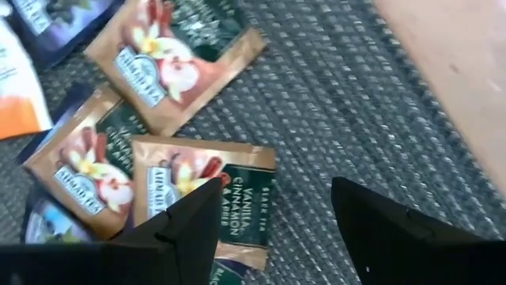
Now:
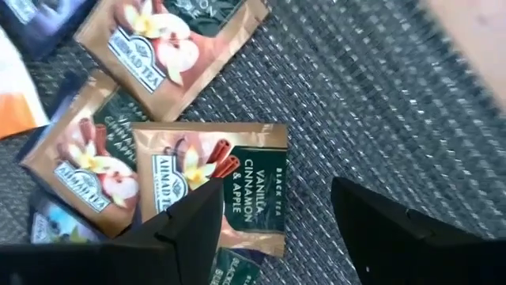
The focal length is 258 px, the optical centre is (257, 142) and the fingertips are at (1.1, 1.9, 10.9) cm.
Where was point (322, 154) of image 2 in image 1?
[306, 177]
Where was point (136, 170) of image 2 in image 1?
[132, 179]
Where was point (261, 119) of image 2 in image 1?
[252, 140]
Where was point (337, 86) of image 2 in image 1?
[324, 116]
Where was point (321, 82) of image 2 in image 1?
[309, 111]
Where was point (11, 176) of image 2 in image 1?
[10, 174]
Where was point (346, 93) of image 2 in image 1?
[332, 124]
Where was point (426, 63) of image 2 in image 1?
[404, 103]
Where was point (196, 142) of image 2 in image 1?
[190, 158]
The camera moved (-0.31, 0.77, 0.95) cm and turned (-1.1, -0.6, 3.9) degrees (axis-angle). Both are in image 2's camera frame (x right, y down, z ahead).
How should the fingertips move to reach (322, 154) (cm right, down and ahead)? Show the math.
Match in image 1: (306, 177)
Lens distortion: small
Without the rotation = (306, 177) rotated by (1.1, 0.6, -3.9) degrees = (311, 169)
Shift in y = 169 − 154 = 15 px
Pixels from centre = 169 − 142 = 27 px
Depth = (focal length × move down − pixels from centre × move ahead) ÷ shift = (258 × 0.77 − 27 × 0.95) ÷ 15 = (198.66 − 25.65) ÷ 15 = 173.01 ÷ 15 = 11.5 cm
Right of the camera = (x − centre x) × depth ÷ focal length = (322 − 257) × 11.5 ÷ 258 = 2.9 cm
Down from the camera = (y − centre y) × depth ÷ focal length = (154 − 142) × 11.5 ÷ 258 = 0.5 cm
Offset = (right, down, depth) − fingertips = (2.9, 0.5, 11.5) − (1.1, 1.9, 10.9) = (1.8, -1.4, 0.6) cm
Between the fingers? maybe
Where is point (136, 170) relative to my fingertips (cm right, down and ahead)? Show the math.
Match in image 1: (132, 179)
Lens distortion: small
Without the rotation = (132, 179) rotated by (1.1, 0.6, -3.9) degrees = (138, 182)
Shift in y = 182 − 170 = 12 px
Pixels from centre = 182 − 142 = 40 px
Depth = (focal length × move down − pixels from centre × move ahead) ÷ shift = (258 × 0.77 − 40 × 0.95) ÷ 12 = (198.66 − 38) ÷ 12 = 160.66 ÷ 12 = 13.4 cm
Right of the camera = (x − centre x) × depth ÷ focal length = (136 − 257) × 13.4 ÷ 258 = -6.3 cm
Down from the camera = (y − centre y) × depth ÷ focal length = (170 − 142) × 13.4 ÷ 258 = 1.5 cm
Offset = (right, down, depth) − fingertips = (-6.3, 1.5, 13.4) − (1.1, 1.9, 10.9) = (-7.4, -0.4, 2.5) cm
Between the fingers? no
